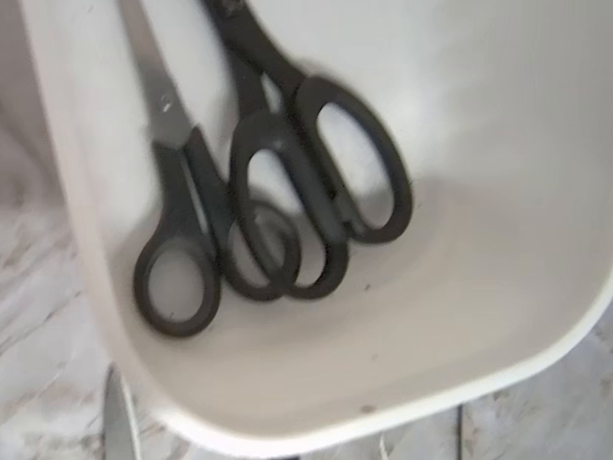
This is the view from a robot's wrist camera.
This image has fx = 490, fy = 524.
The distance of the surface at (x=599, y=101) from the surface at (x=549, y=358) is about 0.07 meters.
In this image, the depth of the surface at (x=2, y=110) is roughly 0.15 meters.
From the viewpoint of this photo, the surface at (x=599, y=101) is 0.18 meters away.
